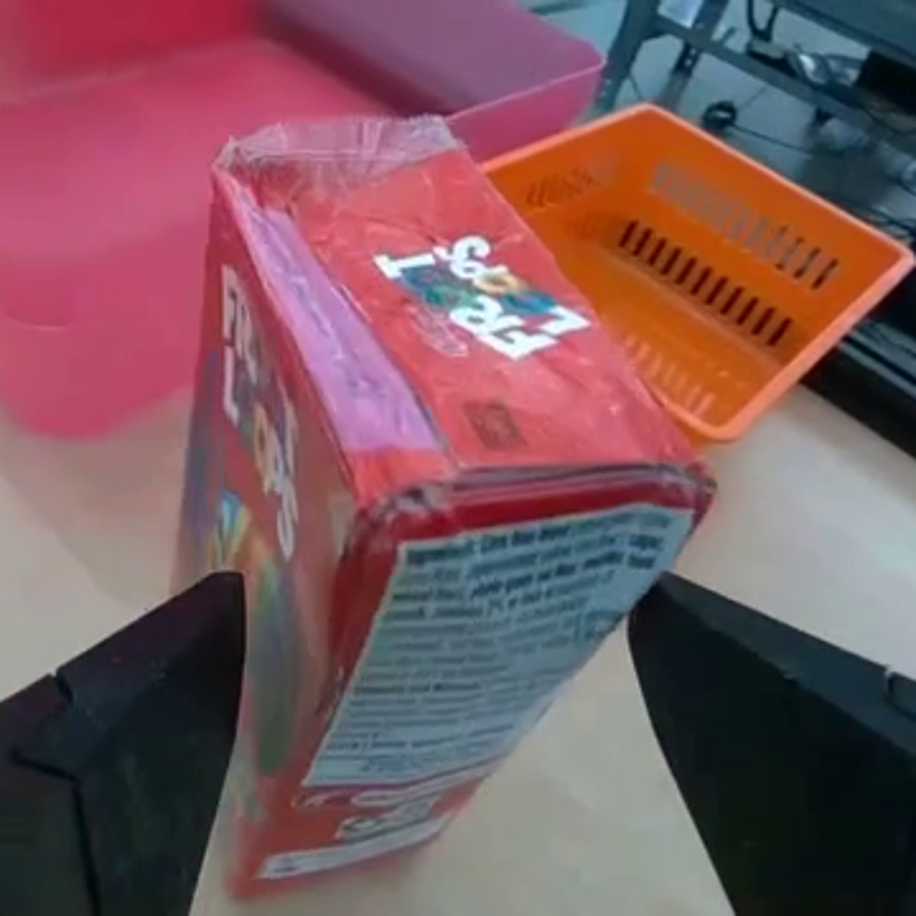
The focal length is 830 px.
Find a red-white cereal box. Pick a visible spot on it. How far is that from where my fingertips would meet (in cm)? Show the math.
Where the fingertips would meet: at (434, 602), depth ≈ 10.9 cm
Red-white cereal box: at (416, 484), depth ≈ 7.4 cm
Ahead = object depth - fingertip depth = 7.4 - 10.9 = -3.5 cm
Right of the fingertips ≈ -0.5 cm
Down from the fingertips ≈ -1.6 cm
Distance = sqrt(ahead^2 + right^2 + down^2) = sqrt((-3.5)^2 + (-0.5)^2 + (-1.6)^2) = 3.9 cm
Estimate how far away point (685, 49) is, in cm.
285.1
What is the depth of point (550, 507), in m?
0.076
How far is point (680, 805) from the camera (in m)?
0.191
